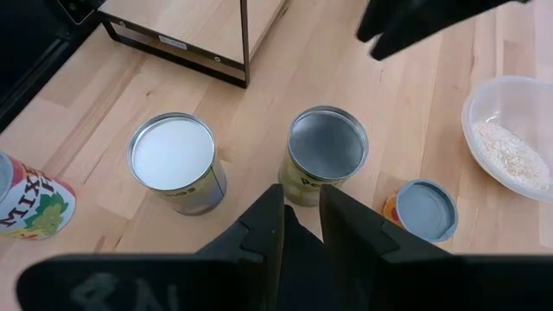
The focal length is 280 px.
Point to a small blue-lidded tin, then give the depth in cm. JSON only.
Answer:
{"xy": [424, 207], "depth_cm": 29.0}

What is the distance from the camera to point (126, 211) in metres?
0.294

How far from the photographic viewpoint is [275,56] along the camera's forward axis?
0.389m

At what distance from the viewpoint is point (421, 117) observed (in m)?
0.367

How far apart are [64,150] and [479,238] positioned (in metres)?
0.473

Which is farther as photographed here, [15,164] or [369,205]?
[369,205]

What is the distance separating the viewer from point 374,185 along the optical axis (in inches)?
12.81

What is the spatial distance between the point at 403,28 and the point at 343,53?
23.9 centimetres

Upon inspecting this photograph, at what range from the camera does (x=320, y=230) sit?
0.300m

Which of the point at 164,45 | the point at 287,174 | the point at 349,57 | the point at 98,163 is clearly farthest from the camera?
the point at 349,57

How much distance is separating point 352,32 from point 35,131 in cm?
43.1

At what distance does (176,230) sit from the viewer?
0.290 metres

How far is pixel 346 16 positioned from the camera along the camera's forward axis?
430 millimetres

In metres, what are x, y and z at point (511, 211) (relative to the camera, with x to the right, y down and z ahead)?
(0.273, 0.065, 0.324)

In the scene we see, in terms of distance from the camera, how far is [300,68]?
0.384 metres

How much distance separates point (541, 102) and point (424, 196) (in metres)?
0.216

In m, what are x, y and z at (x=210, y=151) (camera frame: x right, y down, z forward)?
(-0.052, -0.003, 0.225)

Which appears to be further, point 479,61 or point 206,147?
point 479,61
